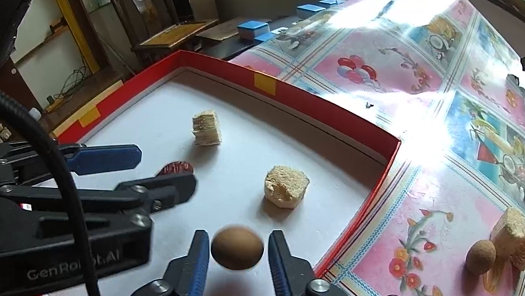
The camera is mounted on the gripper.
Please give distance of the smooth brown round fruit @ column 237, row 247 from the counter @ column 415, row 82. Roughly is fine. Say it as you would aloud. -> Twenty-seven centimetres
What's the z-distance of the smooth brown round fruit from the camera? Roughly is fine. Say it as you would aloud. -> Eleven centimetres
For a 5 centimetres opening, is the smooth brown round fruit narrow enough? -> Yep
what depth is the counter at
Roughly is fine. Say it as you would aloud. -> Twenty-two centimetres
